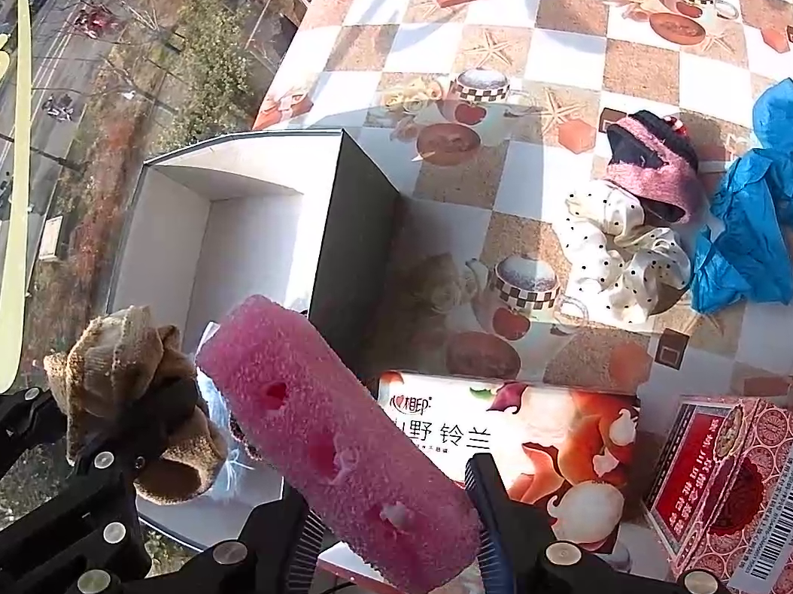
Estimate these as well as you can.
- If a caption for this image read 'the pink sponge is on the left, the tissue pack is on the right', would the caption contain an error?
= no
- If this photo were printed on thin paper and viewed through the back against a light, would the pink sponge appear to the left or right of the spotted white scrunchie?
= right
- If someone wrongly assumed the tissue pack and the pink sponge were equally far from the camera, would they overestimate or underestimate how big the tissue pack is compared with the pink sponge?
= underestimate
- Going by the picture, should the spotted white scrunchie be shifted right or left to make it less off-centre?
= left
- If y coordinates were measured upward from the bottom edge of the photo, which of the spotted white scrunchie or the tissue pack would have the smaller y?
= the tissue pack
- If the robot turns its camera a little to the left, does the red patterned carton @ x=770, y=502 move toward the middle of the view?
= no
